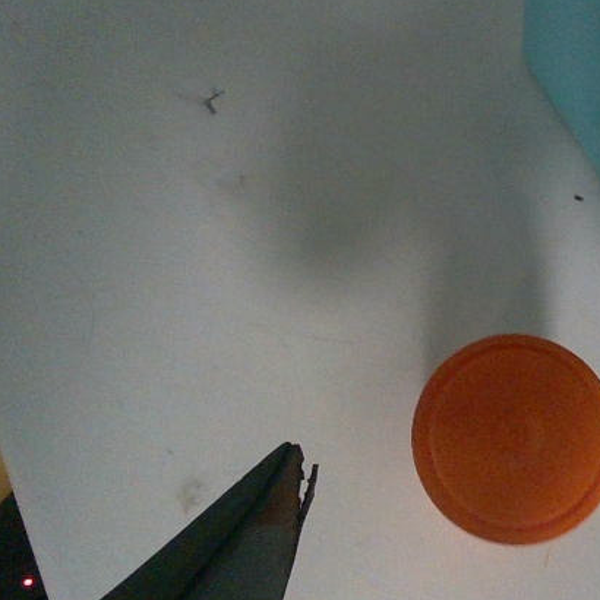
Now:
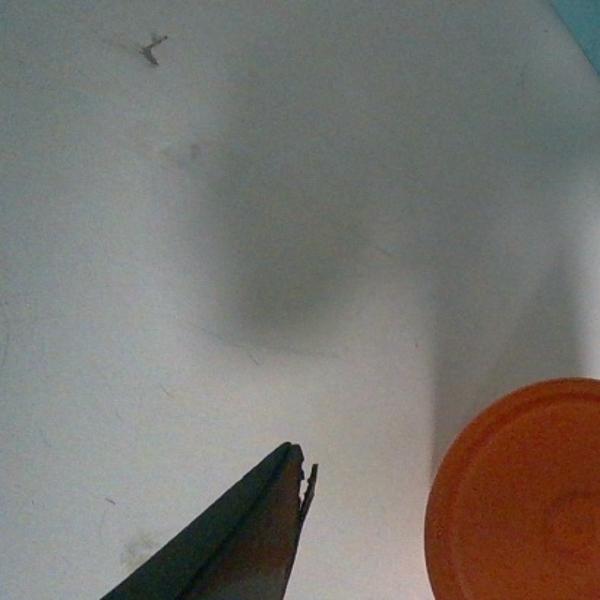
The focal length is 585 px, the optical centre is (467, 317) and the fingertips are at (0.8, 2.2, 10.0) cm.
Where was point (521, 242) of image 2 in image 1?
[502, 252]
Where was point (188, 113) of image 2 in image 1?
[238, 150]
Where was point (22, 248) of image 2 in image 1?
[107, 254]
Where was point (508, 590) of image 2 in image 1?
[466, 470]
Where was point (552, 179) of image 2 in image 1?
[528, 205]
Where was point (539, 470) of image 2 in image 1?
[491, 394]
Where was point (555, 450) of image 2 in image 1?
[503, 380]
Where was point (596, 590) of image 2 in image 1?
[525, 472]
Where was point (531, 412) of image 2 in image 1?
[488, 355]
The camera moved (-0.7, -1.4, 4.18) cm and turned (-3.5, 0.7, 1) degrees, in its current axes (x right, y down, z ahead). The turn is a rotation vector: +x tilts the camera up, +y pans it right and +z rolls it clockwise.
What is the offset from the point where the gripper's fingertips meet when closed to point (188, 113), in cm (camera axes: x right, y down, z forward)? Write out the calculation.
Match in image 1: (238, 150)
Lens distortion: small
With the camera's turn undone = (238, 150) rotated by (3.5, -0.7, -1) degrees = (222, 114)
Parallax in x = 222 − 188 = 34 px
Pixels from centre = 222 − 467 = -245 px
Depth = (focal length × move right − pixels from centre × move ahead) ÷ parallax = (585 × (-0.7) − (-245) × 4.18) ÷ 34 = (-409.5 − (-1024.1)) ÷ 34 = 614.6 ÷ 34 = 18.1 cm
Right of the camera ≈ -8.8 cm
Down from the camera ≈ -6.4 cm
From the fingertips = (right, down, depth) − fingertips = (-8.8, -6.4, 18.1) − (0.8, 2.2, 10.0) = (-9.6, -8.6, 8.1) cm
Would the fingertips close on that exact spot? no
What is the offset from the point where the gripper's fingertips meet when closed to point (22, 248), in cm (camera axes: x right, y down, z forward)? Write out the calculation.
Match in image 1: (107, 254)
Lens distortion: small
With the camera's turn undone = (107, 254) rotated by (3.5, -0.7, -1) degrees = (93, 223)
Parallax in x = 93 − 22 = 71 px
Pixels from centre = 93 − 467 = -374 px
Depth = (focal length × move right − pixels from centre × move ahead) ÷ parallax = (585 × (-0.7) − (-374) × 4.18) ÷ 71 = (-409.5 − (-1563.32)) ÷ 71 = 1153.82 ÷ 71 = 16.3 cm
Right of the camera ≈ -12.6 cm
Down from the camera ≈ -1.9 cm
From the fingertips = (right, down, depth) − fingertips = (-12.6, -1.9, 16.3) − (0.8, 2.2, 10.0) = (-13.4, -4.1, 6.3) cm
Would the fingertips close on that exact spot? no
